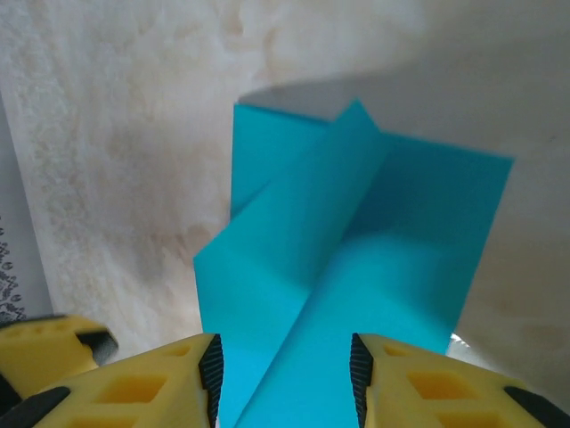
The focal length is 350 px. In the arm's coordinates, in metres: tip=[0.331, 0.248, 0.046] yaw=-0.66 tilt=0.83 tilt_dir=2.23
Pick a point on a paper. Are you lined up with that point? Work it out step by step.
Paper: pixel (357, 232)
Going straight down, the gripper lands at: (358, 307)
Error right in the picture ≈ -0.002 m
Error up in the picture ≈ 0.026 m
Picture right, in the arm's axes = (cos(yaw), sin(yaw)) = (cos(-0.66), sin(-0.66)) = (0.790, -0.613)
Picture up, in the arm's axes = (-sin(yaw), cos(yaw)) = (0.613, 0.790)
Move = error right × picture right + error up × picture up = -0.002 × (0.790, -0.613) + 0.026 × (0.613, 0.790) = (0.014, 0.022) m
Goal = tip + move = (0.331, 0.248) + (0.014, 0.022) = (0.345, 0.270) m
Length of the move = √(0.014² + 0.022²) = 0.026 m
Lined up (within 0.02 m)? 0.026 ≥ 0.02, so no
